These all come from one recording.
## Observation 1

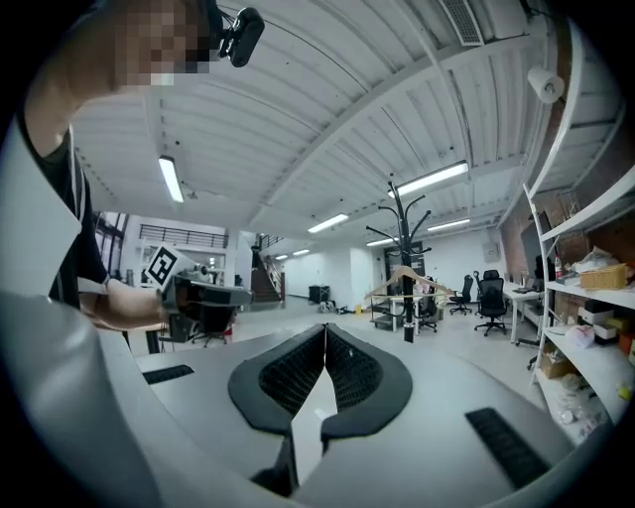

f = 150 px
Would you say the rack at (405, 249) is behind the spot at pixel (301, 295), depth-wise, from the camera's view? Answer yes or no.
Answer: No.
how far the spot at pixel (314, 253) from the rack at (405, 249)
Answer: Around 5.55 m.
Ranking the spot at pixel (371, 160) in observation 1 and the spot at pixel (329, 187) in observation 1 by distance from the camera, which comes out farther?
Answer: The spot at pixel (329, 187) in observation 1.
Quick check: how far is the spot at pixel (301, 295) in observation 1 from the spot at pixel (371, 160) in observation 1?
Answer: Around 5.47 m.
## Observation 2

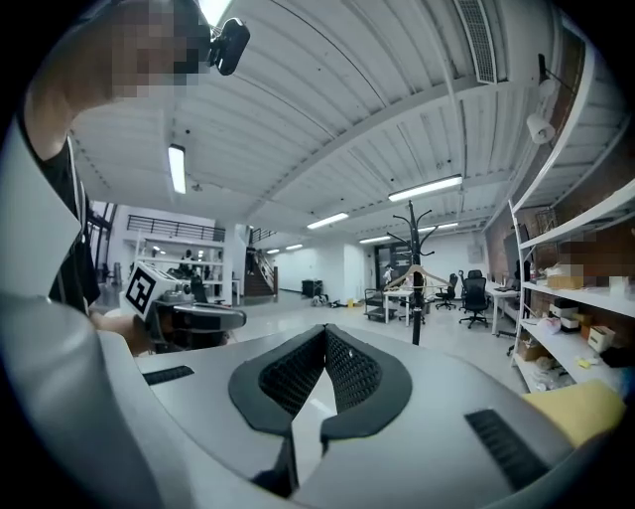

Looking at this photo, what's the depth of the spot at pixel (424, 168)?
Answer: Around 2.02 m.
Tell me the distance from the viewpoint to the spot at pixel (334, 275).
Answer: Around 5.62 m.
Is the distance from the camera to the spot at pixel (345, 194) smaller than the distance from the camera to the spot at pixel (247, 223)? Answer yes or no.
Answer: Yes.
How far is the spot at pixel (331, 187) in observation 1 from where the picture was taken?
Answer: Around 2.64 m.
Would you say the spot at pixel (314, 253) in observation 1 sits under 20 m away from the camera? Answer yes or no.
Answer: Yes.
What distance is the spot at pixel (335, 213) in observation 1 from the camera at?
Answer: Around 3.74 m.
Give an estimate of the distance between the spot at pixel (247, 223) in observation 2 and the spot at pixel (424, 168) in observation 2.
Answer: Around 4.40 m.
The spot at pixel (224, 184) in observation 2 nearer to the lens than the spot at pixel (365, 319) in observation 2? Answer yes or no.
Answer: Yes.
